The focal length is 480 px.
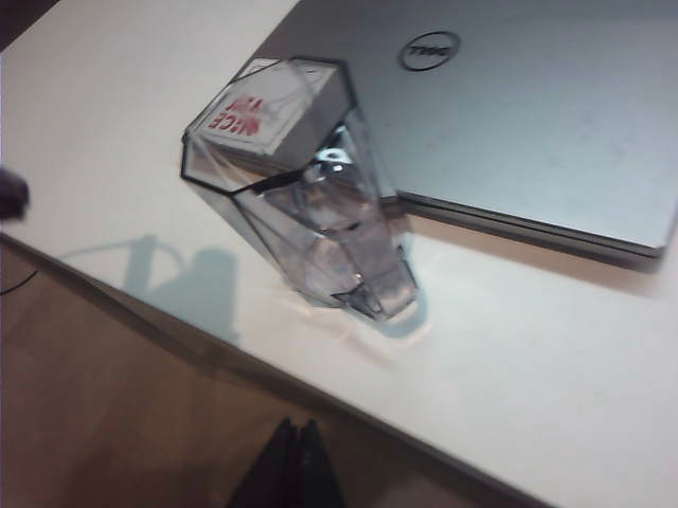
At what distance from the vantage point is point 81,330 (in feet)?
4.762

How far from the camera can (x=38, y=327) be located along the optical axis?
153.4 centimetres

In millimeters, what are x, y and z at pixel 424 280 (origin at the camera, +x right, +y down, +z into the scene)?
(40, 15, 246)

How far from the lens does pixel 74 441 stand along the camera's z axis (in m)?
1.217

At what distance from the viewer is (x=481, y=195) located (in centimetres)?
23.9

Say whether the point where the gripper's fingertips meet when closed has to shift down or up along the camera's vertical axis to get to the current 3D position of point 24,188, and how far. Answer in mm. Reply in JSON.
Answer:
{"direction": "up", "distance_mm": 57}

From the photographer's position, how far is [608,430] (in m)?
0.181

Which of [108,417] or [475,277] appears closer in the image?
[475,277]

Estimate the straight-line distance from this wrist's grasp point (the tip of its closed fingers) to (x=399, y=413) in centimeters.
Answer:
12.5

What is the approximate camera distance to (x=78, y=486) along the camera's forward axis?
3.717 feet

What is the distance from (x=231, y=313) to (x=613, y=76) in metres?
0.243

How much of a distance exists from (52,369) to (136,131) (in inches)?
48.73

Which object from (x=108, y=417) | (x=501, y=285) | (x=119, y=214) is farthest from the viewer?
(x=108, y=417)

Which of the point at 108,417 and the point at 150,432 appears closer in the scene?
the point at 150,432

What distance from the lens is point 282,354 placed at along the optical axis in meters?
0.251

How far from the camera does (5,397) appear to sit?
4.610 feet

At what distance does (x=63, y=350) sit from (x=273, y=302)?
1426 mm

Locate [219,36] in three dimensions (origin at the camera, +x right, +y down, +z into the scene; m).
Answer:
(-0.129, -0.223, 0.499)

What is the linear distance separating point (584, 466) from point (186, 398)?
1.126m

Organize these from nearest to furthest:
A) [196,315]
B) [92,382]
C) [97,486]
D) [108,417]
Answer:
1. [196,315]
2. [97,486]
3. [108,417]
4. [92,382]

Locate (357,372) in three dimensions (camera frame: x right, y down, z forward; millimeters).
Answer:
(6, 57, 230)

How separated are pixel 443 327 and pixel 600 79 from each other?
15.5 centimetres

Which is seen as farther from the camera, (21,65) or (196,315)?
(21,65)

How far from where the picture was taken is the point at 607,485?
171 mm

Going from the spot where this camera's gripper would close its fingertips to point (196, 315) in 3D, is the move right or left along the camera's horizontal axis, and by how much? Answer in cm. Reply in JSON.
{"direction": "left", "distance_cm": 8.0}

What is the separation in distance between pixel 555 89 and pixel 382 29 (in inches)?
5.86

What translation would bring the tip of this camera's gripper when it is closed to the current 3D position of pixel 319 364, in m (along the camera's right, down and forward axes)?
(-0.004, 0.019, 0.144)
